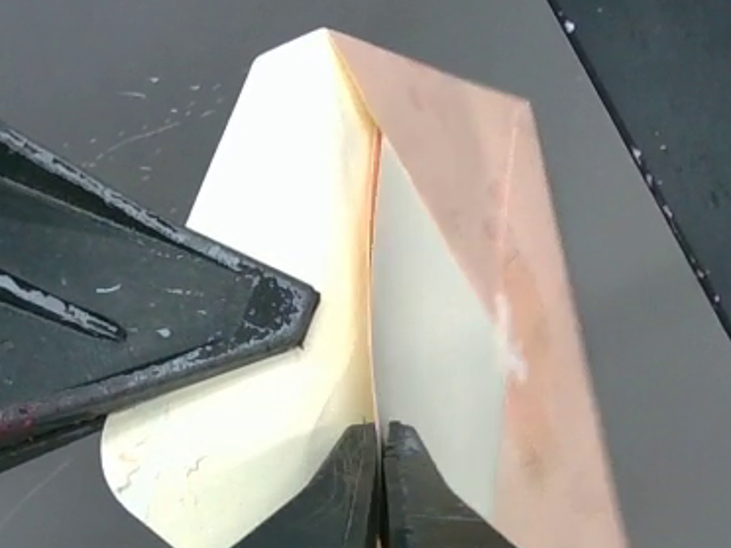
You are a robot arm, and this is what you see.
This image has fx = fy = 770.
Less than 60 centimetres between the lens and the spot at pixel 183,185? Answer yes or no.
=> yes
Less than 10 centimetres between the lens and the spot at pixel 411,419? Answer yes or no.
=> no
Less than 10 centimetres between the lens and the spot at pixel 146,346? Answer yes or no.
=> no
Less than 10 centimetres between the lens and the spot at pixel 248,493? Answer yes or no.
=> no
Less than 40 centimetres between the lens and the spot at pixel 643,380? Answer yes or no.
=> yes
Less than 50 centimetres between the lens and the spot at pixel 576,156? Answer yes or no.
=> yes
